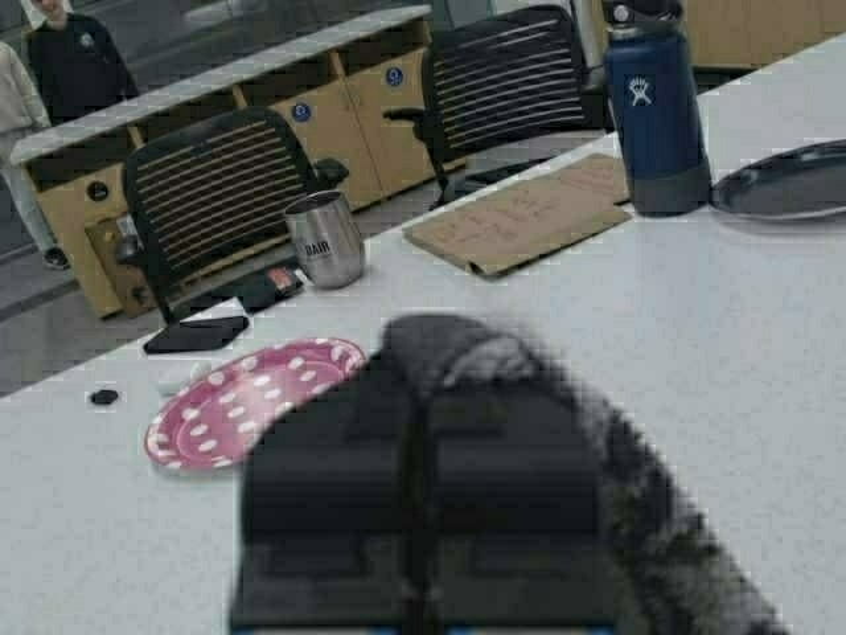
Determine the physical width of the metal mug. Answer in inches. Just the number.
3.0

Determine the length of the metal mug. Answer in inches. Just the number.
4.6

Depth of the pink dotted plate from the viewer in inches? Just the number.
31.3

Compute the depth of the metal mug in camera coordinates. Answer in inches. Just the number.
37.4

